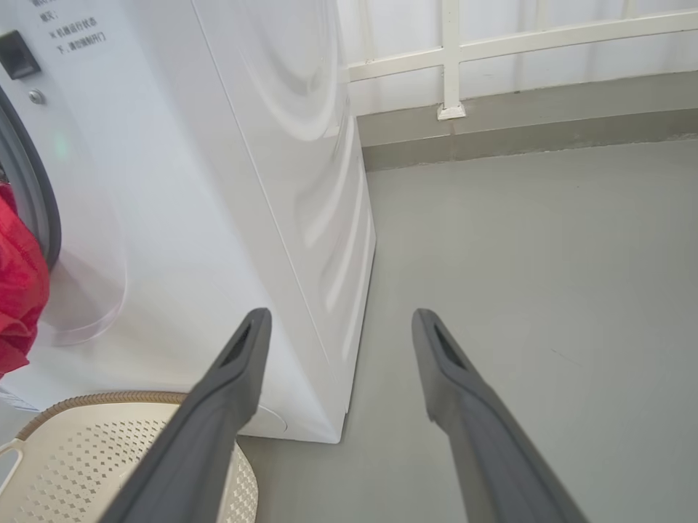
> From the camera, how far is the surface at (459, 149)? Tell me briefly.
About 0.907m from the camera.
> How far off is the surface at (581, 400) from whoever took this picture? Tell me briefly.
About 0.434m from the camera.
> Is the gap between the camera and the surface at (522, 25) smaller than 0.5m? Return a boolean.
false
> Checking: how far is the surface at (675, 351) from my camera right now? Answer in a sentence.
Its depth is about 0.455m.
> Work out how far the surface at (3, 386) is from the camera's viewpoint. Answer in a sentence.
Its depth is about 0.484m.
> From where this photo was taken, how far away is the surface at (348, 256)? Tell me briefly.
Roughly 0.500m from the viewpoint.
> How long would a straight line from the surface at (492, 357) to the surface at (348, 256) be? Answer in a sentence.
That's roughly 0.243m.
